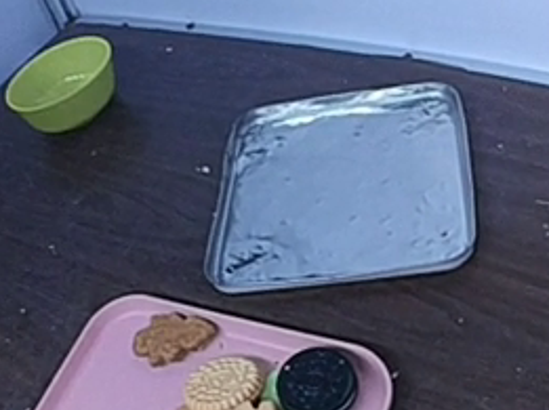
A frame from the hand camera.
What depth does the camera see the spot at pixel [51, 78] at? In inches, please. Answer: 28.0 in
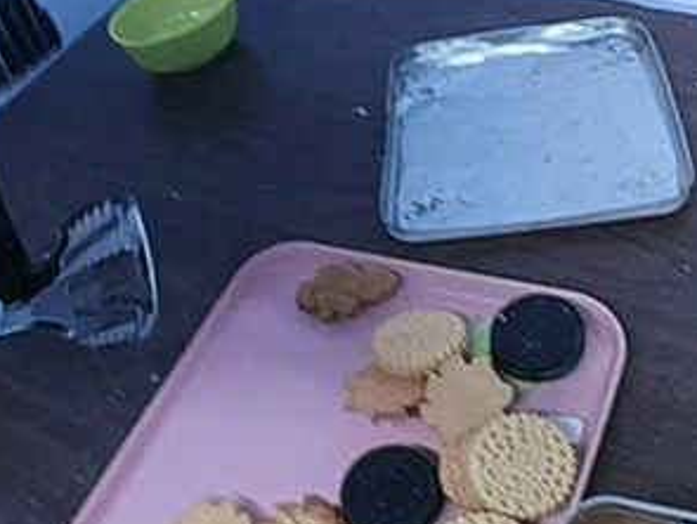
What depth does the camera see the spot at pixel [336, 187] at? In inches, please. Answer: 20.0 in
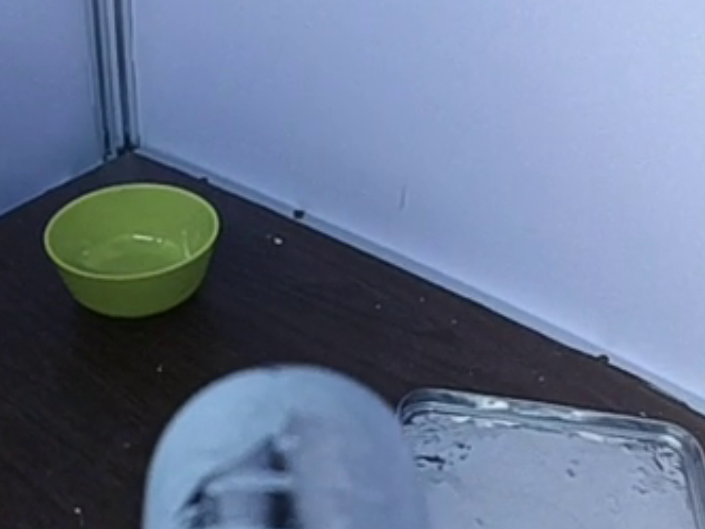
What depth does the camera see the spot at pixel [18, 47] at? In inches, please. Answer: 21.7 in
